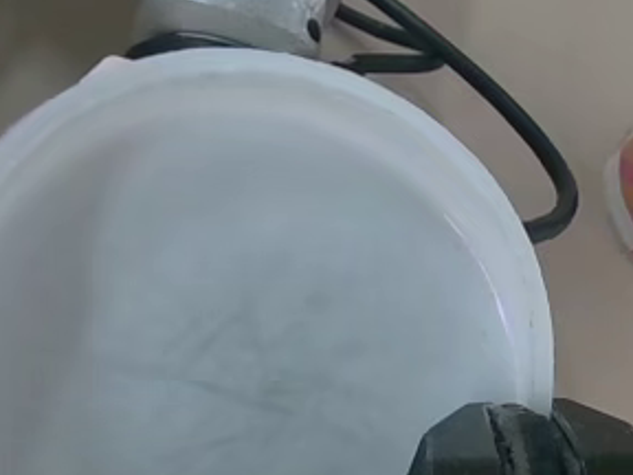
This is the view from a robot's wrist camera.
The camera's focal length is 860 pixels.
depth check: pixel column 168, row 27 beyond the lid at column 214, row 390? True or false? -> true
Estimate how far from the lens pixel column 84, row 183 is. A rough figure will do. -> roughly 0.11 meters
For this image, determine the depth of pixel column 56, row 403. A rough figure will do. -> roughly 0.10 meters
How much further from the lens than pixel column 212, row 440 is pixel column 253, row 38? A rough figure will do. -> roughly 0.11 meters
